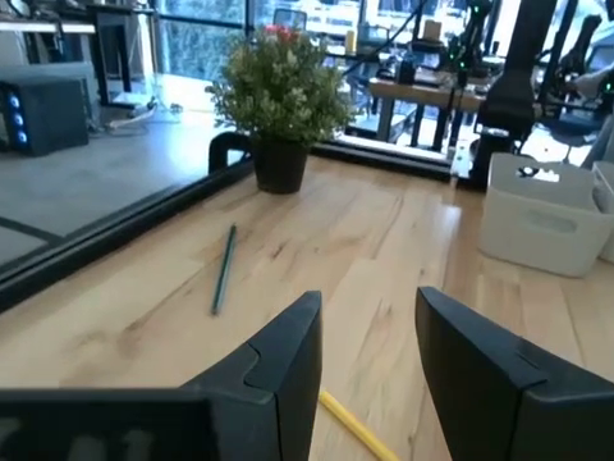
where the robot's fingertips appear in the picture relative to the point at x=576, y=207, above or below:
below
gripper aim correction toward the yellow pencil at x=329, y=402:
1.0 centimetres left, 14.8 centimetres down
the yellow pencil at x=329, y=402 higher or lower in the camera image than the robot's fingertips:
lower
